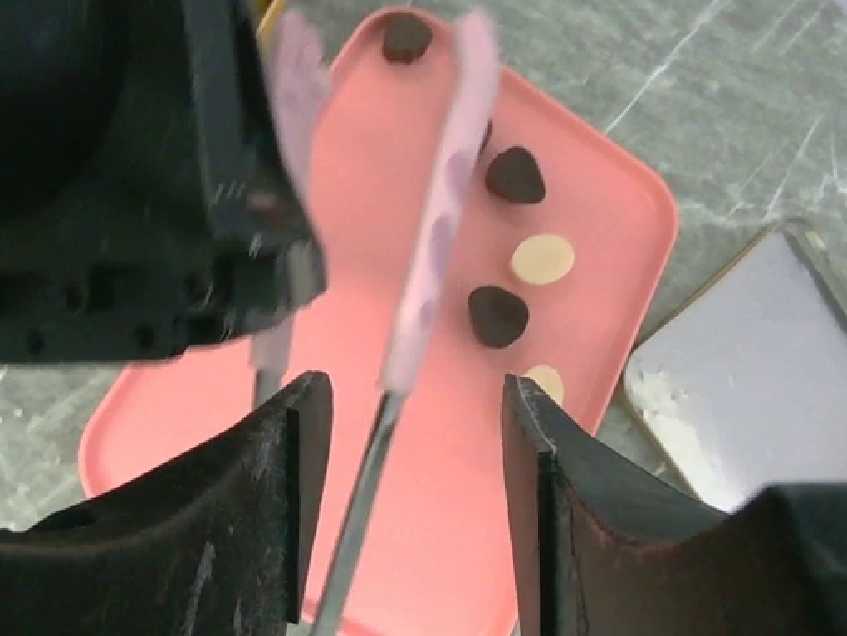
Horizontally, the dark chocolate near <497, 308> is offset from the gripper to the right.
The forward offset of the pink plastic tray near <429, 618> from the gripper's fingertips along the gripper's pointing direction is 2.6 centimeters.
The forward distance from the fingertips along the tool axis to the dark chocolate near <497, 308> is 15.9 centimeters.
